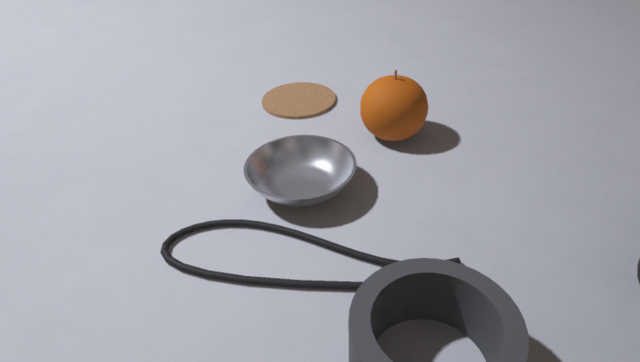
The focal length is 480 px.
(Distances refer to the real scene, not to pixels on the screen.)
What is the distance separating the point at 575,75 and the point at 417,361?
49.8 cm

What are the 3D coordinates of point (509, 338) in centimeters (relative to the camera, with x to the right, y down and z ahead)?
(10.6, 8.8, 27.1)

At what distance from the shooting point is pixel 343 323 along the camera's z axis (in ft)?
1.122

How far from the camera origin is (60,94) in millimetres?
660

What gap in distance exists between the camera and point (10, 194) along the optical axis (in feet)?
1.577

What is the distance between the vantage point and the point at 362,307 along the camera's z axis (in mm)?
293

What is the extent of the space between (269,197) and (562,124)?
0.347m

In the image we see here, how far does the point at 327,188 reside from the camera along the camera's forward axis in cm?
46.1

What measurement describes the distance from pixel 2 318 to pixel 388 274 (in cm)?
28.5

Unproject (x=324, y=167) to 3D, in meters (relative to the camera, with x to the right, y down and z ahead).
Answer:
(0.004, -0.013, 0.484)

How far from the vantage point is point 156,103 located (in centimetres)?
62.6

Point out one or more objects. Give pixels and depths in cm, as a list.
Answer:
- bowl (300, 169): 48.8 cm
- coaster (298, 100): 60.8 cm

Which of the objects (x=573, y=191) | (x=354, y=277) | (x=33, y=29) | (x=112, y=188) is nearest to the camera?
(x=354, y=277)

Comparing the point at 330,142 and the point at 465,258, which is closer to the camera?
the point at 465,258

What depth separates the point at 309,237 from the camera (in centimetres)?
40.5

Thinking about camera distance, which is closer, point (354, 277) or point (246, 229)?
point (354, 277)

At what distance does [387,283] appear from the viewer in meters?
0.307

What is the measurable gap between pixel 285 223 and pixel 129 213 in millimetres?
148
